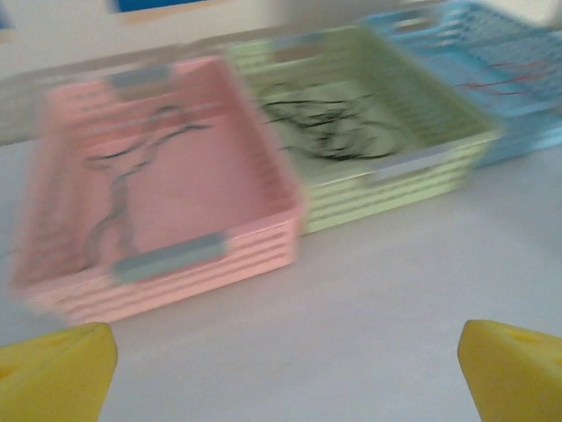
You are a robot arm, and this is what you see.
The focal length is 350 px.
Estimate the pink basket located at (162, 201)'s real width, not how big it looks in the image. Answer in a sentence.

The pink basket located at (162, 201) measures 21.1 centimetres across.

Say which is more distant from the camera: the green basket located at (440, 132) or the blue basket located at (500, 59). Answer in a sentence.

Checking the green basket located at (440, 132) against the blue basket located at (500, 59), the farther from the camera turns out to be the blue basket.

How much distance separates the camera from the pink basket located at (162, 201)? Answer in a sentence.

From where the picture was taken, the pink basket located at (162, 201) is about 38.0 centimetres away.

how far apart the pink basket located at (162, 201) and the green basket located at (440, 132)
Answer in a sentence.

A string stretched from the pink basket located at (162, 201) to the green basket located at (440, 132) would measure 32.4 centimetres.

